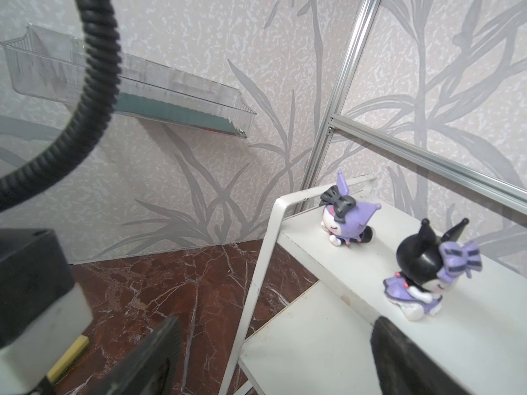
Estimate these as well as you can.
> If the image were spun half a turn in its own plane, would the purple figurine at [348, 214] lie to the right or left of the purple-bowed black-and-white plastic figurine at [431, 258]?
A) left
B) right
B
> Once the picture is given a quarter turn to the left, is the purple figurine at [348, 214] positioned higher or lower than the purple-bowed black-and-white plastic figurine at [431, 258]?
A) lower
B) higher
A
> From the camera's view, which way should the gripper move to get away from the purple bow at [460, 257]: left or right?
A) right
B) left
B
> To centre the purple bow, which direction would be counterproductive to pan, right or left?
A) right
B) left
B
